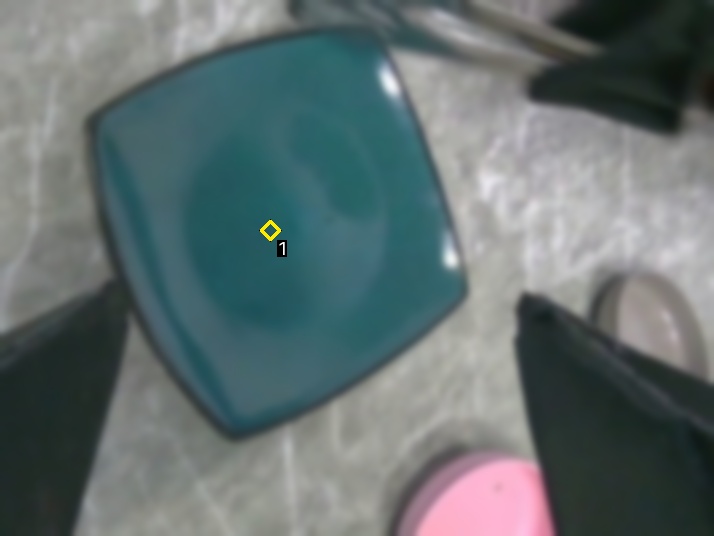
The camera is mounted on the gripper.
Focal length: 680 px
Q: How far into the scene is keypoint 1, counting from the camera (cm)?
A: Estimated at 35.1 centimeters.
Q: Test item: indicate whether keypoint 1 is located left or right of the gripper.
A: Left.
